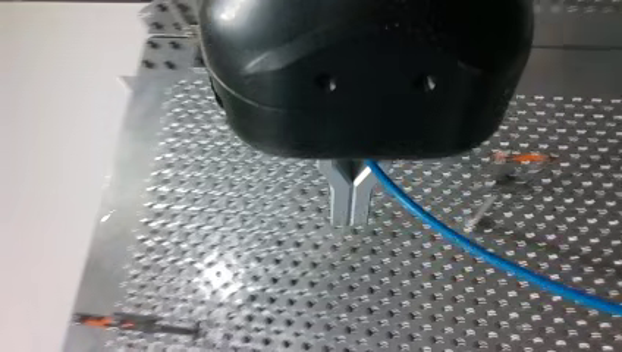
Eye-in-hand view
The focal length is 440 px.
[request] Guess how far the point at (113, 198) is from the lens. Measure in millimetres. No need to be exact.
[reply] From the look of it, the point at (113, 198) is 514 mm from the camera.
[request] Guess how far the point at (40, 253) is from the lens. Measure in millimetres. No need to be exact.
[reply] From the look of it, the point at (40, 253) is 515 mm from the camera.
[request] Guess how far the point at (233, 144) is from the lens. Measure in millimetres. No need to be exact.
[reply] From the look of it, the point at (233, 144) is 522 mm from the camera.
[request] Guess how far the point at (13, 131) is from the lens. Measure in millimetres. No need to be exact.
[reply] From the look of it, the point at (13, 131) is 585 mm from the camera.
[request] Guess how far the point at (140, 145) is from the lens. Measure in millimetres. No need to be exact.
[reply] From the look of it, the point at (140, 145) is 534 mm from the camera.
